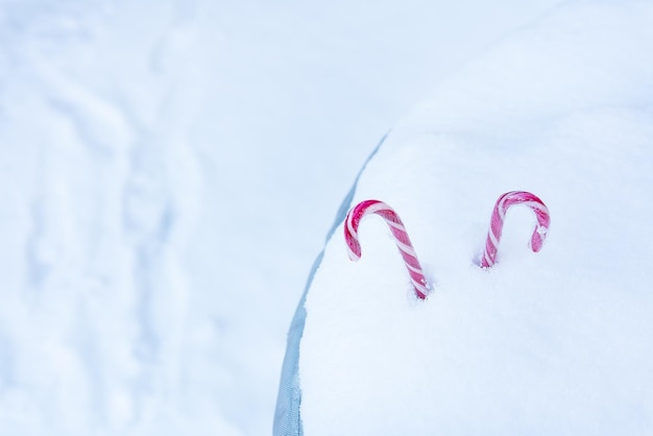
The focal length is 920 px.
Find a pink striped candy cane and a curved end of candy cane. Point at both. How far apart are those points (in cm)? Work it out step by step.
Pink striped candy cane: pixel (397, 239), depth ~ 65.2 cm
Curved end of candy cane: pixel (500, 222), depth ~ 65.2 cm
Offset in the image plane ~ 7.3 cm
Depth offset = 65.2 - 65.2 = 0.0 cm
Total distance = sqrt(offset in the image plane**2 + depth offset**2) = sqrt(7.3**2 + 0.0**2) = 7.3 cm
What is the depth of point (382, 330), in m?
0.678
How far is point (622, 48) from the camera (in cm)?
80.7
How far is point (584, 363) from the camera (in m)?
0.644
